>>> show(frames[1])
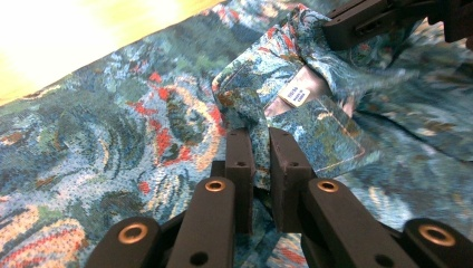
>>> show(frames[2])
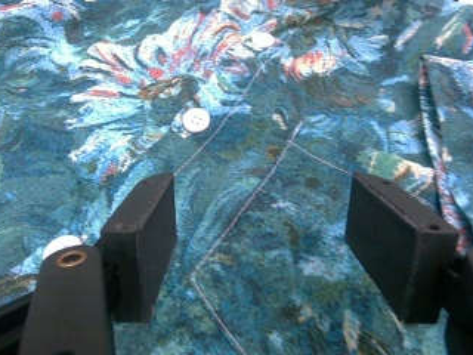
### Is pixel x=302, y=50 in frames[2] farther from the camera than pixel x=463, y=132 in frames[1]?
Yep

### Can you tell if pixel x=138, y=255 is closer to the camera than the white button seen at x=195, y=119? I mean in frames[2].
Yep

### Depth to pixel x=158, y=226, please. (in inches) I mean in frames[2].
3.0 inches

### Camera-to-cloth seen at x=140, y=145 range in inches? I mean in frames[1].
5.2 inches

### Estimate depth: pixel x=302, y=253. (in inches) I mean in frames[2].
4.6 inches

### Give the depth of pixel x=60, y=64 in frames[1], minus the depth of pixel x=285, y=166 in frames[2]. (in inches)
2.2 inches

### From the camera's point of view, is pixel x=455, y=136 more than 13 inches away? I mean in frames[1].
Nope

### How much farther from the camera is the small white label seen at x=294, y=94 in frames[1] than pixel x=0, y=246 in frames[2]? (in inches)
1.7 inches

